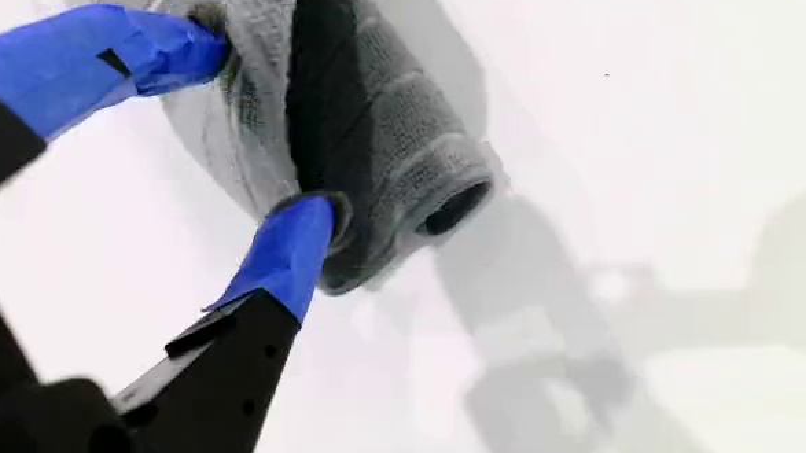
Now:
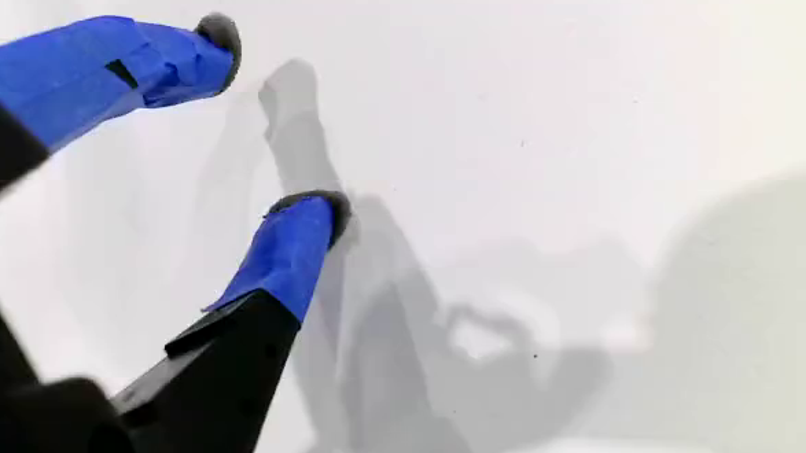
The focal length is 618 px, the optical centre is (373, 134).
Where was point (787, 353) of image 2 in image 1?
out of view
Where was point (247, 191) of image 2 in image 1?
[426, 333]
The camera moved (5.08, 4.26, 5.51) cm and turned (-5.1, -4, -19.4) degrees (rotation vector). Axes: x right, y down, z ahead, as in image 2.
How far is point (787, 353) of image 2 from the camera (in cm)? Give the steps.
Match in image 1: out of view, so can't triangulate
Depth by eye ≈ 9.9 cm
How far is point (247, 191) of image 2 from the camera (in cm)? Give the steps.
Match in image 1: (426, 333)
Lens distortion: small
With the camera's turn undone = (426, 333) rotated by (5.1, 4, 19.4) degrees = (408, 289)
Shift in x = 408 − 247 = 161 px
Pixels from centre = 408 − 373 = 35 px
Depth = (focal length × move right − pixels from centre × move ahead) / shift = (618 × 5.08 − 35 × 5.51) / 161 = (3139.44 − 192.85) / 161 = 2946.59 / 161 = 18.3 cm
